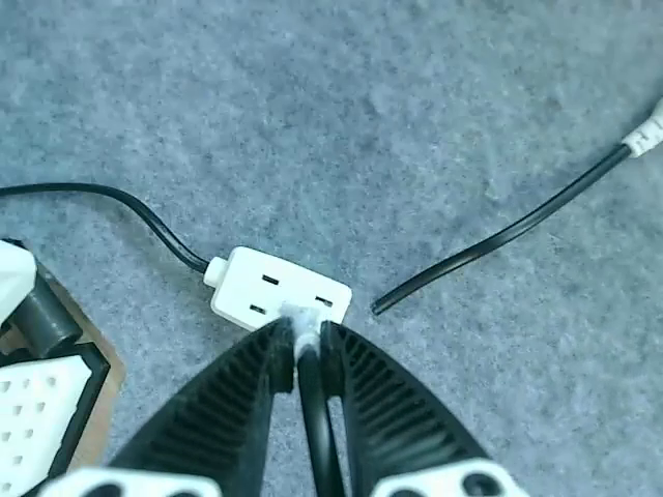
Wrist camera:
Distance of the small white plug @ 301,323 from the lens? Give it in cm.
In this image, the depth of the small white plug @ 301,323 is roughly 13.3 cm.

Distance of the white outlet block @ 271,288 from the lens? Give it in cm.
In this image, the depth of the white outlet block @ 271,288 is roughly 16.9 cm.

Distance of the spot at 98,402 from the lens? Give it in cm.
In this image, the depth of the spot at 98,402 is roughly 18.2 cm.

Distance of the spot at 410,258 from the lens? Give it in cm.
In this image, the depth of the spot at 410,258 is roughly 19.3 cm.

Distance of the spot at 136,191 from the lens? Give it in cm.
In this image, the depth of the spot at 136,191 is roughly 19.4 cm.

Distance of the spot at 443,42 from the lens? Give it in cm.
In this image, the depth of the spot at 443,42 is roughly 20.0 cm.

